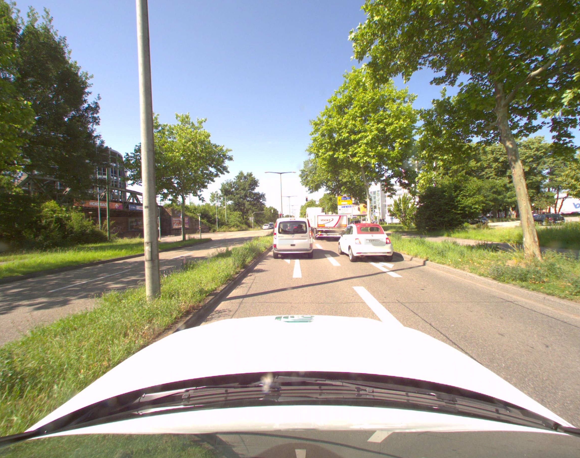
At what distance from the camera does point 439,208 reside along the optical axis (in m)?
22.5

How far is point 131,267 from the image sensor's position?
34.3 ft

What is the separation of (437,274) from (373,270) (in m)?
1.74

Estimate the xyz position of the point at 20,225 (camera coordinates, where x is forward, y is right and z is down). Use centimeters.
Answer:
(2101, -2304, -30)

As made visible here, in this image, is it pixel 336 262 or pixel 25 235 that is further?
pixel 25 235

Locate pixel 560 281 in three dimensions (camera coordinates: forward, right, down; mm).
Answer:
(4361, 4844, 928)

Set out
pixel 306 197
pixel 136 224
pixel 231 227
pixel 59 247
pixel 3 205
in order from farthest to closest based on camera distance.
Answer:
pixel 231 227
pixel 136 224
pixel 306 197
pixel 59 247
pixel 3 205

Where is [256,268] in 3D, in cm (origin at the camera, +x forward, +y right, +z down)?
(835, -114, 134)

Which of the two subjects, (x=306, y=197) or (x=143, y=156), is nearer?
(x=143, y=156)

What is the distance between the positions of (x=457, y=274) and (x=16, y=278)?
1407 cm

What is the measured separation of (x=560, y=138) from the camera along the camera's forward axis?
309 inches

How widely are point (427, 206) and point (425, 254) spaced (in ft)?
55.0

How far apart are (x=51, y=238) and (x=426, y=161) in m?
29.3

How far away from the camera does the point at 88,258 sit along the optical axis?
12.2 meters

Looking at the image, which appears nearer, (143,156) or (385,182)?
(143,156)

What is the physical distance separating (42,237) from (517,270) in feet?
98.7

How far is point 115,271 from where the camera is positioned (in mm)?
9484

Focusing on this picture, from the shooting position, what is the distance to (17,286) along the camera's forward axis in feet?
24.6

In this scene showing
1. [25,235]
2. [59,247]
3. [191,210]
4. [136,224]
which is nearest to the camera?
[25,235]

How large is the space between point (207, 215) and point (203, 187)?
37.3 m

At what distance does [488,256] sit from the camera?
28.1 feet

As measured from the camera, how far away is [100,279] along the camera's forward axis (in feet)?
26.1

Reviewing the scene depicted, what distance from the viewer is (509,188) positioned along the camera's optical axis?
53467 millimetres
